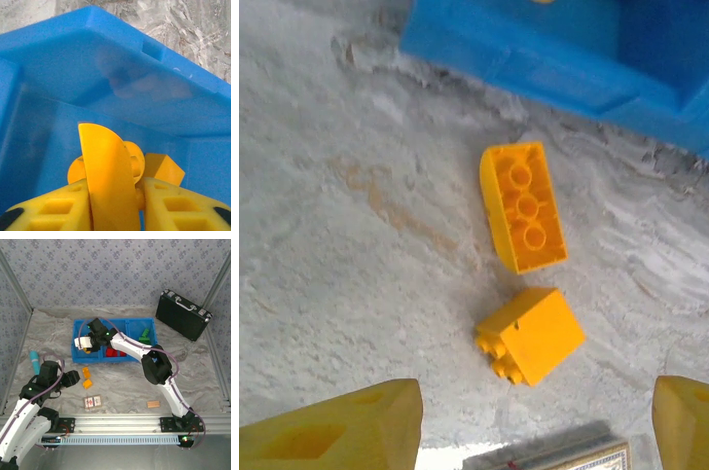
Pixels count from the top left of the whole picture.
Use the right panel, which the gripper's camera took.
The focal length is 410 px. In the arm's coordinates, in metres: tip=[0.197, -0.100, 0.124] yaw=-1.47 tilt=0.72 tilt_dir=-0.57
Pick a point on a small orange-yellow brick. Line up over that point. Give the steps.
Small orange-yellow brick: pixel (530, 334)
Spot straight below the gripper: (419, 338)
Error right in the image ~ 0.045 m
Error up in the image ~ 0.002 m
Image right, in the arm's axes = (cos(yaw), sin(yaw)) = (cos(-1.47), sin(-1.47)) = (0.101, -0.995)
Image up, in the arm's axes = (-sin(yaw), cos(yaw)) = (0.995, 0.101)
Move = error right * image right + error up * image up = 0.045 * (0.101, -0.995) + 0.002 * (0.995, 0.101) = (0.007, -0.045) m
Goal = tip + move = (0.197, -0.100) + (0.007, -0.045) = (0.204, -0.145) m
Distance to move = sqrt(0.007**2 + (-0.045)**2) = 0.046 m
Lined up before moving (within 0.02 m)? 0.046 >= 0.02, so no
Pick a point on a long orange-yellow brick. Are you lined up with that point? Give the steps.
Long orange-yellow brick: pixel (523, 206)
Spot straight below the gripper: (419, 338)
Error right in the image ~ 0.048 m
Error up in the image ~ 0.068 m
Image right, in the arm's axes = (cos(yaw), sin(yaw)) = (cos(-1.47), sin(-1.47)) = (0.101, -0.995)
Image up, in the arm's axes = (-sin(yaw), cos(yaw)) = (0.995, 0.101)
Move = error right * image right + error up * image up = 0.048 * (0.101, -0.995) + 0.068 * (0.995, 0.101) = (0.073, -0.041) m
Goal = tip + move = (0.197, -0.100) + (0.073, -0.041) = (0.270, -0.141) m
Distance to move = sqrt(0.073**2 + (-0.041)**2) = 0.084 m
Lined up (within 0.02 m)? 0.084 >= 0.02, so no
